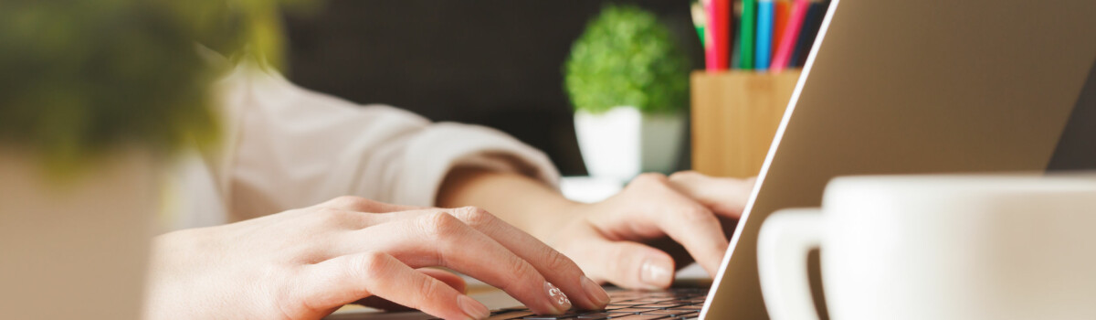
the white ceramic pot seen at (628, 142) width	8 cm
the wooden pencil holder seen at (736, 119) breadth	9 cm
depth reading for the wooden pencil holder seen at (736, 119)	101 cm
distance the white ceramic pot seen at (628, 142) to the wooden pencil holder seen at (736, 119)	11 cm
